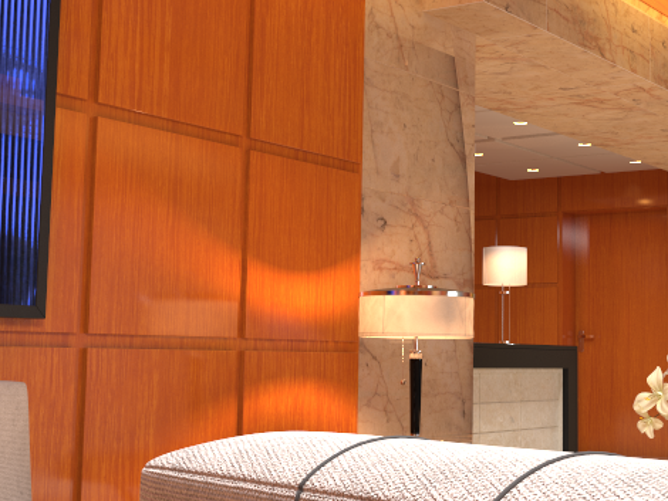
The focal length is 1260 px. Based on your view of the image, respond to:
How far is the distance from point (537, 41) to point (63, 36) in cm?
316

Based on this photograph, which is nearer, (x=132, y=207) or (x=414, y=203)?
(x=132, y=207)

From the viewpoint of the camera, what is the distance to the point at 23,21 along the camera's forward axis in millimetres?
4139

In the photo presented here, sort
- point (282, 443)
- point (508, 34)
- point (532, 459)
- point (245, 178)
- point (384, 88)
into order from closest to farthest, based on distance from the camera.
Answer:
point (532, 459) → point (282, 443) → point (245, 178) → point (384, 88) → point (508, 34)

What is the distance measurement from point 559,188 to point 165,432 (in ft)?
32.7

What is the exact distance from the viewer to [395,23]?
603cm

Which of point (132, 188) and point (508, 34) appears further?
point (508, 34)

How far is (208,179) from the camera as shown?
192 inches

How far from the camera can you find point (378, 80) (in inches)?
232

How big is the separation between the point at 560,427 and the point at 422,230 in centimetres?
497

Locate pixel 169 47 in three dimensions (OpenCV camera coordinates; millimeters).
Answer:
(-607, -758, 4738)

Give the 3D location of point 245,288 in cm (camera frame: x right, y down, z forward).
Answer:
(-35, 15, 504)

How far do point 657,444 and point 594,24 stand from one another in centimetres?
755

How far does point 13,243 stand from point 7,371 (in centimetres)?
41

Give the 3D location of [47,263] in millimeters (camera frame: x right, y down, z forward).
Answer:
(-920, 39, 4177)

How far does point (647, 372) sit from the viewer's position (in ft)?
44.5

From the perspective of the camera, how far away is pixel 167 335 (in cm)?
468

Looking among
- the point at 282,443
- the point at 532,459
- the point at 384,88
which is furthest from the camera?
the point at 384,88

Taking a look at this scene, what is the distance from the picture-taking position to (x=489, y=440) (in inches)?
382

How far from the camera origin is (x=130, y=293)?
14.9 ft

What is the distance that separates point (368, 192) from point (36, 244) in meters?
2.00

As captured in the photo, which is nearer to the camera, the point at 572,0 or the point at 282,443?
the point at 282,443

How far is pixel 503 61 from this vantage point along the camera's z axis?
7200mm
